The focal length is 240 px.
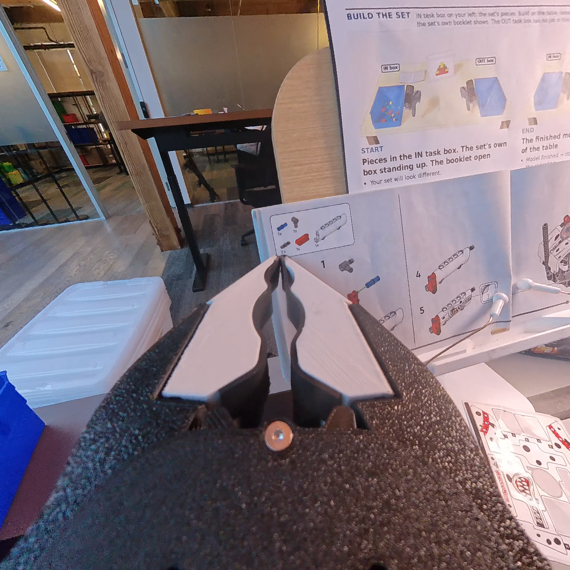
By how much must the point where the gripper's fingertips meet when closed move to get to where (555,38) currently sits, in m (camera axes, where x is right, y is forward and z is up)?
(0.196, 0.021, 0.165)

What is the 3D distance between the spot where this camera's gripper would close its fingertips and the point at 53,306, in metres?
1.23

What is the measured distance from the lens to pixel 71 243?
102.90 inches

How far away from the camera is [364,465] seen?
0.157 ft

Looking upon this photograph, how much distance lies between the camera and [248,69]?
2.74 m

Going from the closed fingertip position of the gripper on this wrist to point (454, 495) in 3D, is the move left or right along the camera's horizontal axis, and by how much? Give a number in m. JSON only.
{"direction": "right", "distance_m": 0.031}

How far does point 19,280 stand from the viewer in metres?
2.04

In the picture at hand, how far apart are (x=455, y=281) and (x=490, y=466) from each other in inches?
8.96

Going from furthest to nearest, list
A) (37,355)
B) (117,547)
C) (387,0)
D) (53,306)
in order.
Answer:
(53,306) → (37,355) → (387,0) → (117,547)

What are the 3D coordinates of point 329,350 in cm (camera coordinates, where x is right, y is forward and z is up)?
(1.4, 7.7, -2.1)

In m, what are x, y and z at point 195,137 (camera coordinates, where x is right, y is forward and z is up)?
(-0.452, 1.205, 0.744)

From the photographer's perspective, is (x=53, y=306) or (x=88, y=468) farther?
(x=53, y=306)

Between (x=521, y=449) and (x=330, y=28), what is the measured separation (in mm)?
430

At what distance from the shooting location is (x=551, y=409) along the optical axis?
300mm

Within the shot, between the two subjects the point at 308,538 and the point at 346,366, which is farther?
the point at 346,366

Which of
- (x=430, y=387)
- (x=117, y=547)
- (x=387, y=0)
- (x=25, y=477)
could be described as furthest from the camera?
(x=25, y=477)

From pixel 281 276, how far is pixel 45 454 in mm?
401

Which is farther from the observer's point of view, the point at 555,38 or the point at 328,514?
the point at 555,38

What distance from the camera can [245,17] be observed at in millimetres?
2517

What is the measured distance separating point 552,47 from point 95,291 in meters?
1.34

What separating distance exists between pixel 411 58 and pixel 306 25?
368.3 centimetres

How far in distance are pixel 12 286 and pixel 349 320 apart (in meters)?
2.94

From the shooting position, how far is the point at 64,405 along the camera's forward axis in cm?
35.2

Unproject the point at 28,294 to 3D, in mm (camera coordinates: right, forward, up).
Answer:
(-1998, 1862, -70)

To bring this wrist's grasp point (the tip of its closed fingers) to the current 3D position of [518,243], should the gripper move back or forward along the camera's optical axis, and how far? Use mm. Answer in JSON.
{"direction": "forward", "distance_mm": 38}

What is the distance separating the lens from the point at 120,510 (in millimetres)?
42

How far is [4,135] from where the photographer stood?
2.61 metres
